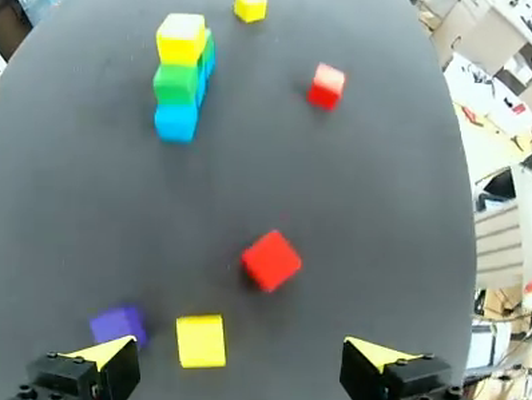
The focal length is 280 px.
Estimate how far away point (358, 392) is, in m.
0.085
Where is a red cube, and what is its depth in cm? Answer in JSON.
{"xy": [269, 260], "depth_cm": 19.7}
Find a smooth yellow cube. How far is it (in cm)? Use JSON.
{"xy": [179, 35], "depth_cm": 16.8}
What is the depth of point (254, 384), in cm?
20.2
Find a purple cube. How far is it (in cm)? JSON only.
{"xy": [116, 323], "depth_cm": 18.1}
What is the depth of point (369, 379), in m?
0.079
